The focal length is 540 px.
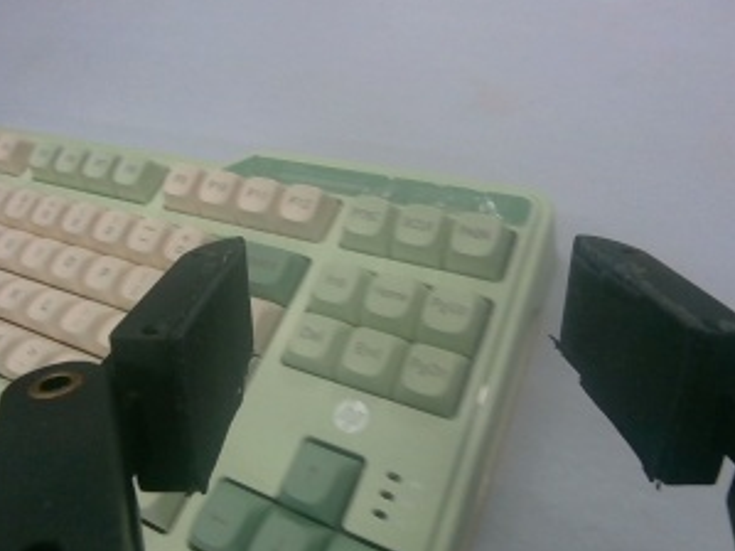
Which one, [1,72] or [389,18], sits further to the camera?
[1,72]

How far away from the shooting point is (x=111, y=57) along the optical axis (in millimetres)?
380

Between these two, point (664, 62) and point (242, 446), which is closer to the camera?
point (242, 446)

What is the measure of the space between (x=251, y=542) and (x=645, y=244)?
168 mm

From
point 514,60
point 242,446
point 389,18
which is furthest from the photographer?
point 389,18

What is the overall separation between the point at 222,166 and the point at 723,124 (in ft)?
0.701

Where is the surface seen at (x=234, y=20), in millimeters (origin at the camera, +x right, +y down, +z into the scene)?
(-93, -178, 373)

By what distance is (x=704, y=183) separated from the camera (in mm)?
209

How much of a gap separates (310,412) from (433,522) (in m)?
0.046

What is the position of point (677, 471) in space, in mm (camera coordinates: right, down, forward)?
(45, 28, 76)

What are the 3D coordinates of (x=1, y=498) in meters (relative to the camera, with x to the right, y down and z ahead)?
(-0.036, 0.022, 0.052)

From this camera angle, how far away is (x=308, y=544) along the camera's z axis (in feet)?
0.433

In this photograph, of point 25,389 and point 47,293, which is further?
point 47,293

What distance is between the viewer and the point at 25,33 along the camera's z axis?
43.8 centimetres

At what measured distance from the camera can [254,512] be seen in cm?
14.0

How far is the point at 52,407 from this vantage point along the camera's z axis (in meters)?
0.065

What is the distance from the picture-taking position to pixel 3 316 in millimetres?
205

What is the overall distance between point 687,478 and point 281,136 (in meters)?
0.248

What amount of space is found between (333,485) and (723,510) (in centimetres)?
10.6

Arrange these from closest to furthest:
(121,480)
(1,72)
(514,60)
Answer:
1. (121,480)
2. (514,60)
3. (1,72)

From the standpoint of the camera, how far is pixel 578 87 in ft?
0.846

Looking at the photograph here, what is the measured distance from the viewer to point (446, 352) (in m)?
0.152

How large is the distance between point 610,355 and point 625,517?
0.285 ft
